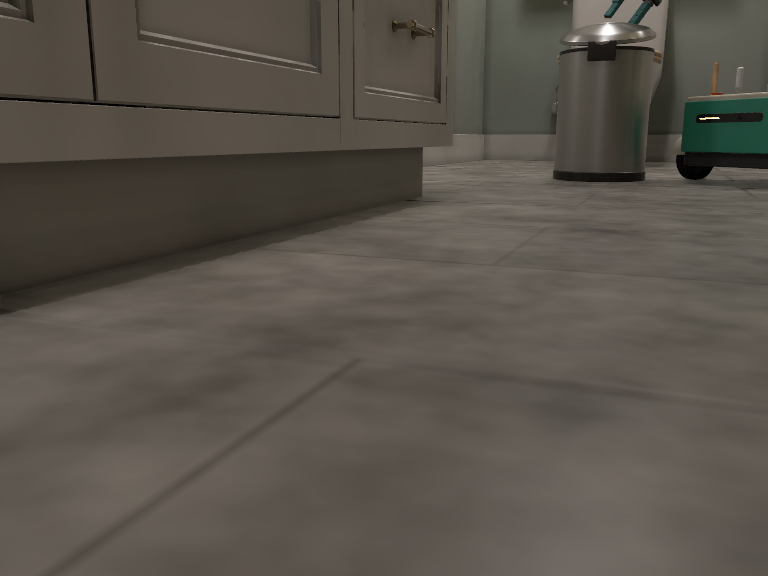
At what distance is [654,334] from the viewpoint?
16.69 inches

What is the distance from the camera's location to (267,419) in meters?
0.296

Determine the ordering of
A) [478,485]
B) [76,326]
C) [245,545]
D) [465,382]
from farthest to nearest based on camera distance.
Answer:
[76,326]
[465,382]
[478,485]
[245,545]

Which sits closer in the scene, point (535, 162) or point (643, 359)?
point (643, 359)

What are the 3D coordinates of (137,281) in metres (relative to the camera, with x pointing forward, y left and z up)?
(0.577, 0.204, 0.005)

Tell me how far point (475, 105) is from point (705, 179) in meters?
1.698

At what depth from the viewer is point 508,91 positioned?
11.744ft

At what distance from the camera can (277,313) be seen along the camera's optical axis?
1.552ft

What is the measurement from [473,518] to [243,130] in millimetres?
561

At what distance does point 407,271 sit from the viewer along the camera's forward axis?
622 mm

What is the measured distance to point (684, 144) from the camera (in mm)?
1830

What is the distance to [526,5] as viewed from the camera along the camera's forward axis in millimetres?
3466

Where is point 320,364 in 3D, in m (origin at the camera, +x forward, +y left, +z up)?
(0.367, 0.033, -0.040)

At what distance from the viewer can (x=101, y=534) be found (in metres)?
0.210

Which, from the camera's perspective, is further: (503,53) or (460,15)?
(503,53)

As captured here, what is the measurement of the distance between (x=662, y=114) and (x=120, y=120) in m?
3.255

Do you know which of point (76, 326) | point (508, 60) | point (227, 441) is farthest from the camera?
point (508, 60)

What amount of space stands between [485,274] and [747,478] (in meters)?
0.374

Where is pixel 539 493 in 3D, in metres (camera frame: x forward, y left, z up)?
(0.234, -0.052, -0.069)

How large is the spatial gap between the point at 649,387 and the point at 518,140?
3.406 m

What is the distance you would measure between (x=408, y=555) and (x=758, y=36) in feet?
11.721

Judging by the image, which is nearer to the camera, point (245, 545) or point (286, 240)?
point (245, 545)

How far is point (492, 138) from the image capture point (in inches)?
143.40
